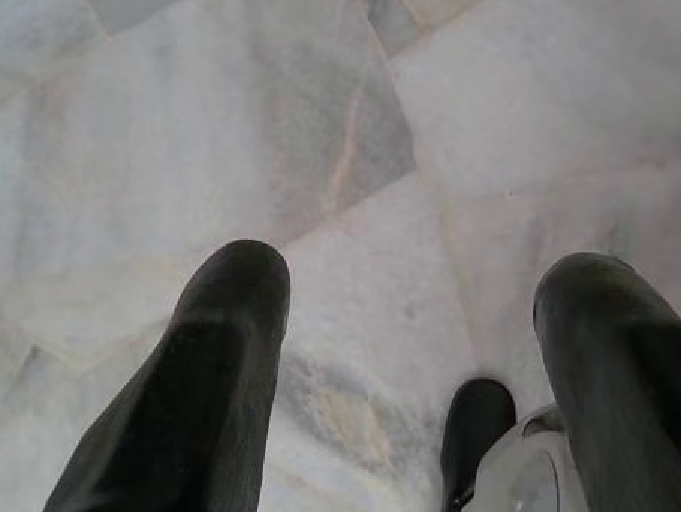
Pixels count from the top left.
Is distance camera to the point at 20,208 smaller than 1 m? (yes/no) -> Yes.
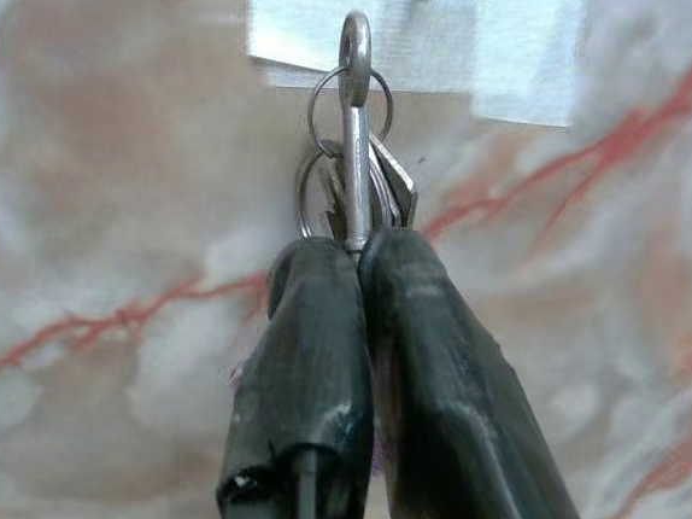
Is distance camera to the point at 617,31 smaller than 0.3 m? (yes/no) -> Yes.
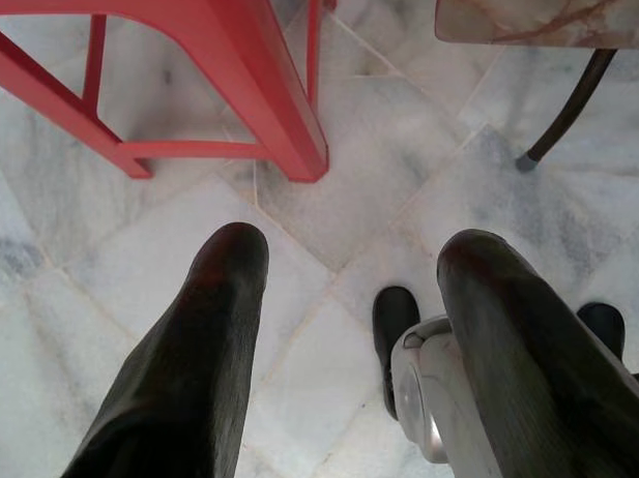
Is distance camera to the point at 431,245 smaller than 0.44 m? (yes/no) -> No.
